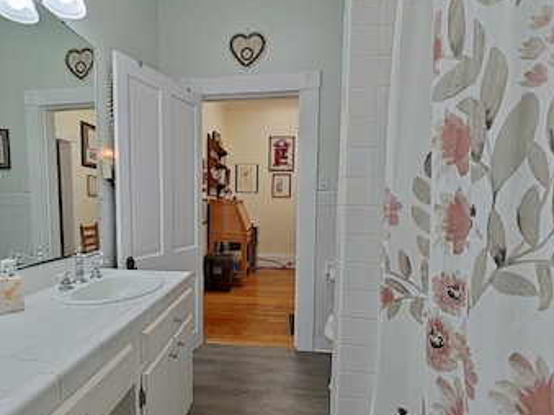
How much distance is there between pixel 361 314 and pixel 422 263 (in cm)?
49

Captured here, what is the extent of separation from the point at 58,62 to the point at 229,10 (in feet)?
5.06

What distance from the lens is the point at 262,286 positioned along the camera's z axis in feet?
15.9

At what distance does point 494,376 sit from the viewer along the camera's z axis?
70 centimetres

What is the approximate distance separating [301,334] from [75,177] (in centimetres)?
195

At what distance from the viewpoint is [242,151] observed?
622 centimetres

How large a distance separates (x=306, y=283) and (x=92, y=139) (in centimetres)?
176

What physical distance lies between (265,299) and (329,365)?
1.67 metres

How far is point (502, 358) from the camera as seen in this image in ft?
2.25

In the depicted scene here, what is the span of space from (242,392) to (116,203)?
134cm

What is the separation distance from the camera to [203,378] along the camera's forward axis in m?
2.43

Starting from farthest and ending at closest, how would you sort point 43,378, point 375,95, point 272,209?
1. point 272,209
2. point 375,95
3. point 43,378

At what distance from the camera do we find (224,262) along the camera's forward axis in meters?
4.53

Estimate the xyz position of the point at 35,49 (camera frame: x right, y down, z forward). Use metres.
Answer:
(-0.99, -0.64, 1.52)

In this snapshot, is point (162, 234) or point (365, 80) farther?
point (162, 234)

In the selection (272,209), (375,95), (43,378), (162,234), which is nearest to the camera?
(43,378)

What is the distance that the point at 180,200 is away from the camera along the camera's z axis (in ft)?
8.72

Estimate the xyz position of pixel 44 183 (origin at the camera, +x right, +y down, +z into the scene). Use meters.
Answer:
(-0.98, -0.10, 1.54)

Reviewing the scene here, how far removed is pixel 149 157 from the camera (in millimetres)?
2275

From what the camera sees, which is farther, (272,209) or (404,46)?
(272,209)

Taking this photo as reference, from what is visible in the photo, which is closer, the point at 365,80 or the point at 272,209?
the point at 365,80

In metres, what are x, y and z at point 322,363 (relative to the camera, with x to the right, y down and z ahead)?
(0.30, 1.10, 2.74)

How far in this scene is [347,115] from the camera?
1.56 m
